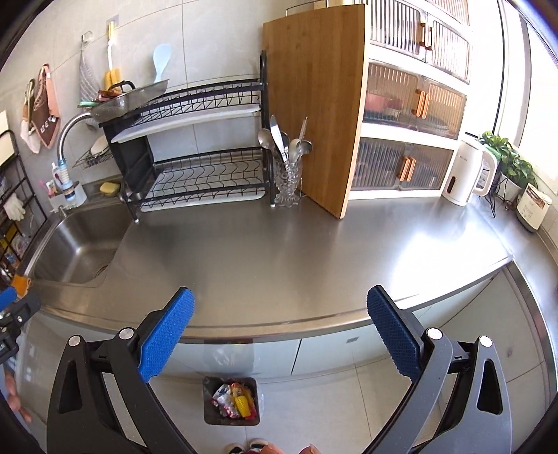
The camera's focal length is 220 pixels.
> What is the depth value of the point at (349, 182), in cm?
Looks like 45.3 centimetres.
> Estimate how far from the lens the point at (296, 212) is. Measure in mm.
I'd say 552 millimetres.
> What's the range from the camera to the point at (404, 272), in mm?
It's roughly 401 millimetres from the lens.
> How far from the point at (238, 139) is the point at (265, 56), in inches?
Estimated: 13.5 inches.
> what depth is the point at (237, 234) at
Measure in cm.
Maybe 49.3 centimetres.
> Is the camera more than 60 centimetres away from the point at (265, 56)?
no
